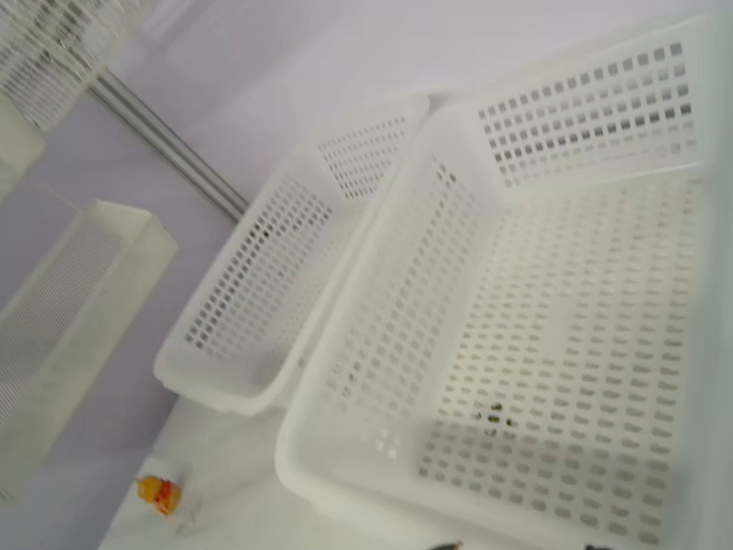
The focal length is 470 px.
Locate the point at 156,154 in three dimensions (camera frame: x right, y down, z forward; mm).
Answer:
(-323, -172, 770)

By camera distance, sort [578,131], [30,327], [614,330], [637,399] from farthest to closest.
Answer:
[30,327], [578,131], [614,330], [637,399]

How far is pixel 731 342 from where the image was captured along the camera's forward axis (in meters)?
0.17

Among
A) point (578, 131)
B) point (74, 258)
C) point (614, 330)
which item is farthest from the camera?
point (74, 258)

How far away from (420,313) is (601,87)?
0.701 feet

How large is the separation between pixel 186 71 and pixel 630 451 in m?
0.65

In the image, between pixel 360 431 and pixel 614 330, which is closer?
pixel 614 330

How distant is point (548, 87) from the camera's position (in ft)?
1.21

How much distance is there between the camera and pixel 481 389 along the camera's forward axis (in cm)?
35.6

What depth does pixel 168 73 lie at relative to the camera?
0.66m

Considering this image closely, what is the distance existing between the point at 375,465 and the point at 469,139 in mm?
282

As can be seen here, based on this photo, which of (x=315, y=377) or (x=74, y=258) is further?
(x=74, y=258)

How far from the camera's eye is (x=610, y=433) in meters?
0.27

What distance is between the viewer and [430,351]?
39.5cm

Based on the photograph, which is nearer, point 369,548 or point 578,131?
point 369,548

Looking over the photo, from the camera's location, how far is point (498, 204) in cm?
45.8

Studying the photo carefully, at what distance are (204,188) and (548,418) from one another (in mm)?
668

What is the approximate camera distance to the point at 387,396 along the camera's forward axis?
0.36 metres

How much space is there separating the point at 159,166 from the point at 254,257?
0.27 metres

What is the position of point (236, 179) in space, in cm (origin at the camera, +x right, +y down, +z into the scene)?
(-21.0, -14.3, 80.0)

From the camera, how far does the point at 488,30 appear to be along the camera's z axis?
1.434ft

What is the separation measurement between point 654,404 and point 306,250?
47.6cm

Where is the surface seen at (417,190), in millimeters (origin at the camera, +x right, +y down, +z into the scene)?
(48, -69, 422)
